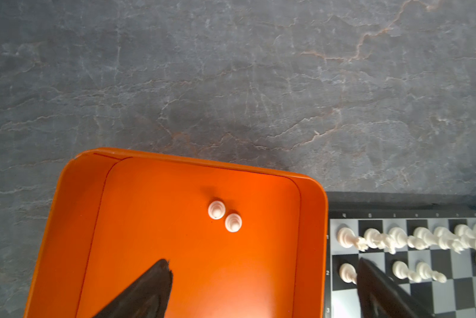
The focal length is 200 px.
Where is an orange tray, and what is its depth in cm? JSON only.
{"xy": [128, 217], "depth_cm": 17.4}
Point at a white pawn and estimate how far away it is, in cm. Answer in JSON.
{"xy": [424, 270], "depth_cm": 21.4}
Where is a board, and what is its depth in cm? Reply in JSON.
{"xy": [472, 303], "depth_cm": 23.4}
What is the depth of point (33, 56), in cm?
17.4
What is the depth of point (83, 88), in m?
0.180
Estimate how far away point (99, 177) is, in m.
0.162
